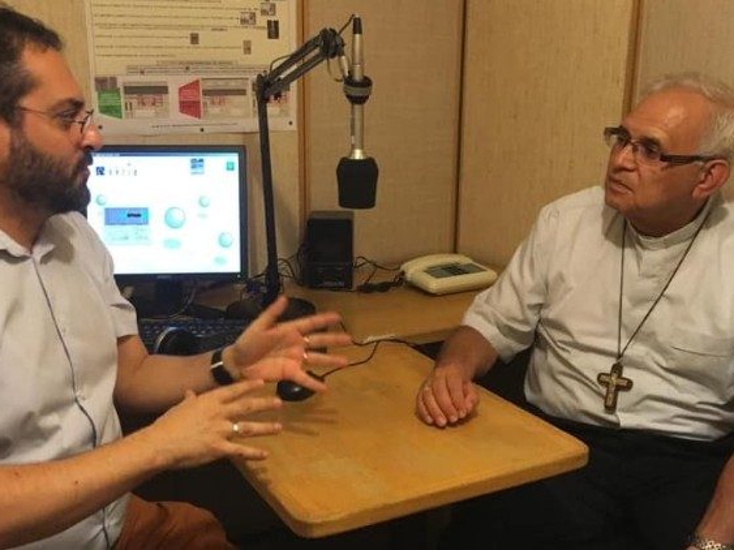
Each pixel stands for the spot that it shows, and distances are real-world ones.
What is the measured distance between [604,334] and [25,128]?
4.17 ft

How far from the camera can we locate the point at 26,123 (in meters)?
1.28

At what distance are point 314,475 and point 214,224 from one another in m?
1.05

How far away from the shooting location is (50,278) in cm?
139

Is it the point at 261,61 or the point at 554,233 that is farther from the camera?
the point at 261,61

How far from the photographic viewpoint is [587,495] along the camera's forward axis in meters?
1.81

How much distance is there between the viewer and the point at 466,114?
8.70 ft

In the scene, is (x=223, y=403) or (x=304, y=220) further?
(x=304, y=220)

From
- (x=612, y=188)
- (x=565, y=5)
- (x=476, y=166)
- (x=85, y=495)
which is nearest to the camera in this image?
(x=85, y=495)

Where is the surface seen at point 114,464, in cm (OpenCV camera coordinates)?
(-36, 27, 118)

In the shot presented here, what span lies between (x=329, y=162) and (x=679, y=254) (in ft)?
3.49

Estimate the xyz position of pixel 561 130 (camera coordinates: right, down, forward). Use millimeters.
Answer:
(521, -387, 2282)

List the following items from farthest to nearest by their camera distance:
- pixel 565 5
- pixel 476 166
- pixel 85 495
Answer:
1. pixel 476 166
2. pixel 565 5
3. pixel 85 495

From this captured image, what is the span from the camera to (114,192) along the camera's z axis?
2.15 m

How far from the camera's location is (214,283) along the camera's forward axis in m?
2.31

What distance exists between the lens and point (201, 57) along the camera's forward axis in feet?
7.47

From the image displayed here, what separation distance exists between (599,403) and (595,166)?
0.66m

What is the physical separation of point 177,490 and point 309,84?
1246mm

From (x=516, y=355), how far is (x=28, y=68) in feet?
4.66

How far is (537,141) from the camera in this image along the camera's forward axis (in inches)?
93.3

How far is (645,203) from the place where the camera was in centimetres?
179

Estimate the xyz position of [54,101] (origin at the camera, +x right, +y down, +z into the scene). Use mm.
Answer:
(-496, -276, 1304)

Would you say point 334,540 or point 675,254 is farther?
point 334,540
